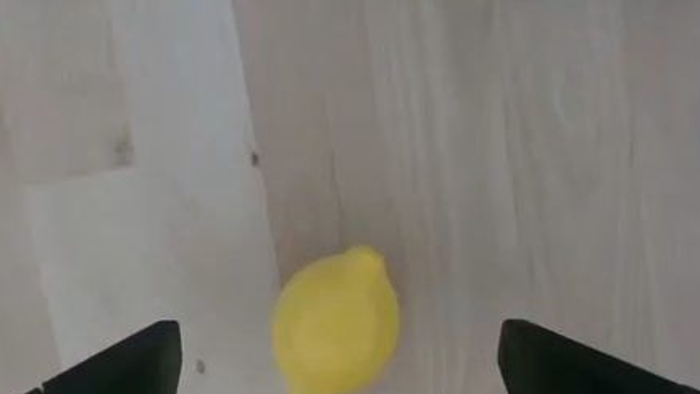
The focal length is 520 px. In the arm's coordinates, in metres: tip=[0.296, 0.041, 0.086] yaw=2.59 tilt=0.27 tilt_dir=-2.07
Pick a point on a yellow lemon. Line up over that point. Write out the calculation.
Yellow lemon: at (334, 314)
Where the gripper would land: (333, 304)
Offset right in the image ~ 0.000 m
Offset up in the image ~ -0.004 m
Image right, in the arm's axes = (cos(yaw), sin(yaw)) = (cos(2.59), sin(2.59)) = (-0.852, 0.524)
Image up, in the arm's axes = (-sin(yaw), cos(yaw)) = (-0.524, -0.852)
Move = offset right * image right + offset up * image up = 0.000 * (-0.852, 0.524) + (-0.004) * (-0.524, -0.852) = (0.002, 0.003) m
New position = tip + move = (0.296, 0.041) + (0.002, 0.003) = (0.298, 0.044) m
Length of the move = sqrt(0.002**2 + 0.003**2) = 0.004 m
Already lined up (within 0.02 m)? 0.004 < 0.02, so yes
